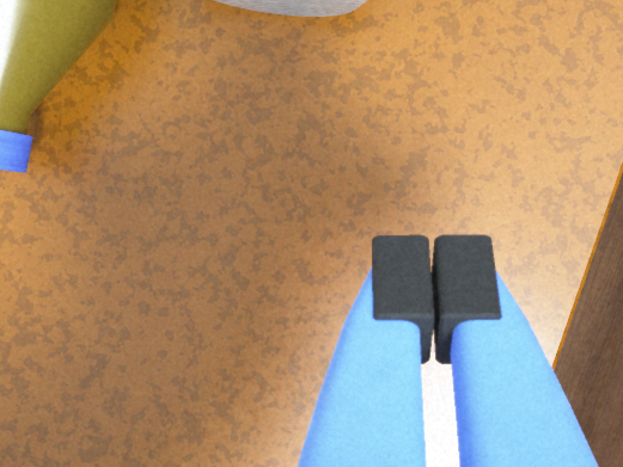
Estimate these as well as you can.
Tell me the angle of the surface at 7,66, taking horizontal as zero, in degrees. Approx. 41 degrees.
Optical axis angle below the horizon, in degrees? Approx. 87 degrees.
